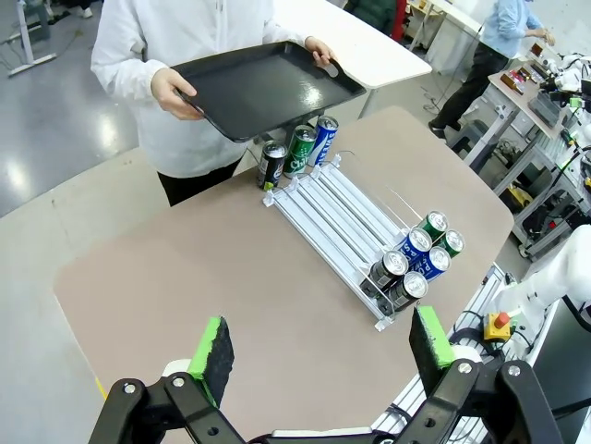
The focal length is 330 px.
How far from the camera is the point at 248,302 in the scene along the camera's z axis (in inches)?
24.15

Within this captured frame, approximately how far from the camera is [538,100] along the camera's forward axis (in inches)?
58.92

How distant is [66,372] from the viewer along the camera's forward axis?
1.127 metres

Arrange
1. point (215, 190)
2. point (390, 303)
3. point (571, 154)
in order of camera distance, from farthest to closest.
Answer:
1. point (571, 154)
2. point (215, 190)
3. point (390, 303)

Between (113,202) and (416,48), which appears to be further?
(416,48)

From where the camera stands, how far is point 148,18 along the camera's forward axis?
1.773 ft

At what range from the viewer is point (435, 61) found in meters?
3.558

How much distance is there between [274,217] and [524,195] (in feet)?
7.648

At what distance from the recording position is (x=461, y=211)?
0.902m

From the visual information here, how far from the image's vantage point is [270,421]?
0.506 metres

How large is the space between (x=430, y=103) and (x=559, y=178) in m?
1.779

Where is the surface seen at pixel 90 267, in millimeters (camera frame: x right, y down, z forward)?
(-396, 81, 564)

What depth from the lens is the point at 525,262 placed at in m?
2.191

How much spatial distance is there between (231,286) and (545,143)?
216.8cm

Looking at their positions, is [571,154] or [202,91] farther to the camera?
[571,154]

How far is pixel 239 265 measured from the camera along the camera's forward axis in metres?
0.648

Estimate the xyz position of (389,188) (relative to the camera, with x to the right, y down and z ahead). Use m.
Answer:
(0.253, -0.101, 0.868)

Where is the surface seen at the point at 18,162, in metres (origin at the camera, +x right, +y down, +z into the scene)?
(-1.750, -0.402, 1.568)

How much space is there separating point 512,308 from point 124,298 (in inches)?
40.75

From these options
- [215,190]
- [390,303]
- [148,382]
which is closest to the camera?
[148,382]

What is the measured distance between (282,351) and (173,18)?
0.691 meters

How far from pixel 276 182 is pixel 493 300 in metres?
0.791
